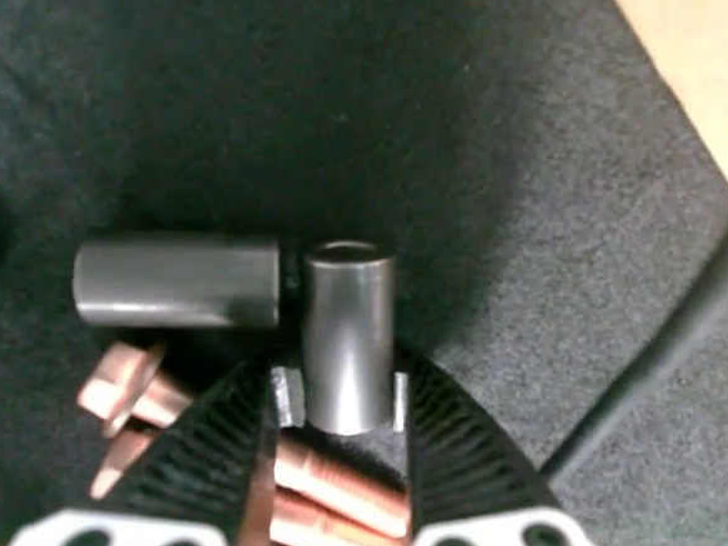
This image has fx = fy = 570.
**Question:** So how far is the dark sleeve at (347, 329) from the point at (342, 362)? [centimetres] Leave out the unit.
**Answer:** 0.7

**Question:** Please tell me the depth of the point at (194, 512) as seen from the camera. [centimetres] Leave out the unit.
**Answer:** 7.9

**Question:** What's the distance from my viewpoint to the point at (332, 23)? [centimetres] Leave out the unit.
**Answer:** 11.4

